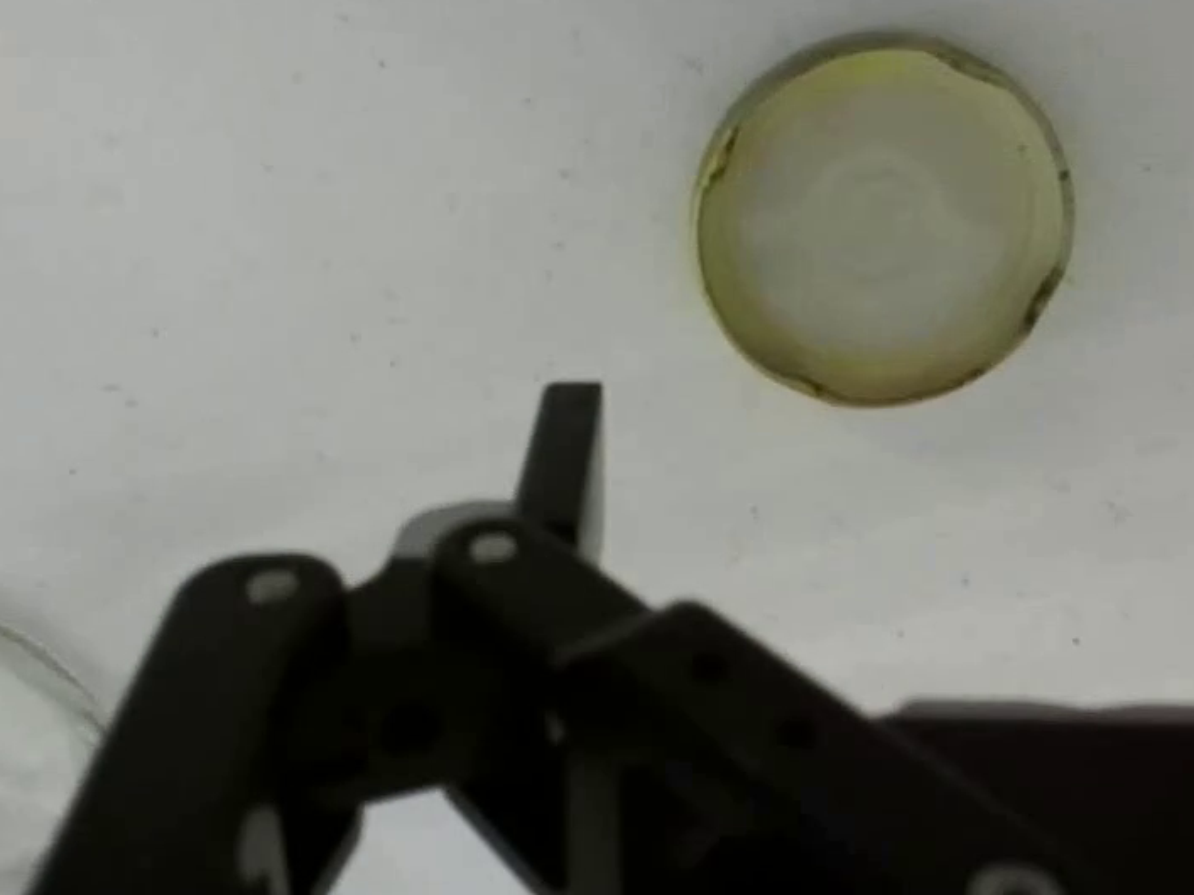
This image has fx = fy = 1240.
Hey, how wide's the lid (mm)? No need to be exact.
Answer:
Best guess: 69 millimeters.
Depth to the lid, please. Give it in mm. No need to be exact.
Answer:
223 millimeters.
